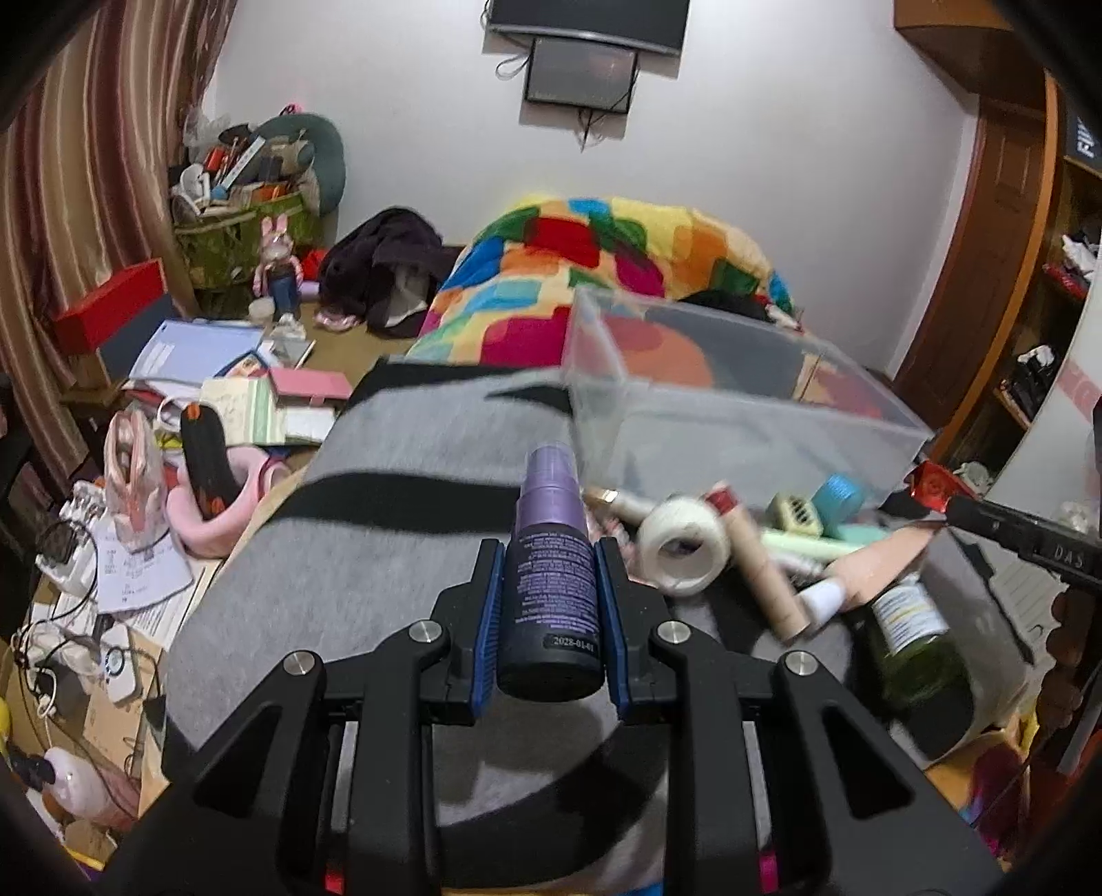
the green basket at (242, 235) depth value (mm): 1099
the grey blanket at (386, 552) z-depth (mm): 175
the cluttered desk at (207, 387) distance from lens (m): 0.505
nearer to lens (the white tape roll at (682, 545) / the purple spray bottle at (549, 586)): purple spray bottle
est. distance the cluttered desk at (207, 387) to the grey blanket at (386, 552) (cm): 59.5
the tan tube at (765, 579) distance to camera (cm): 16.7
